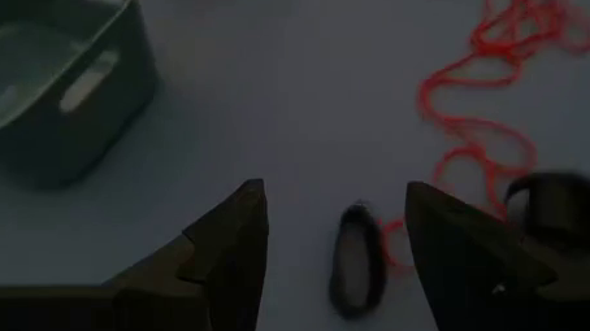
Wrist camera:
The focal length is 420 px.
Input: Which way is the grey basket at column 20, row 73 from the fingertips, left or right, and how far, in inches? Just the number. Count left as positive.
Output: 9.2
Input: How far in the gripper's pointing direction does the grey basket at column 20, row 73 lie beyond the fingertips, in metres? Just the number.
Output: 0.229
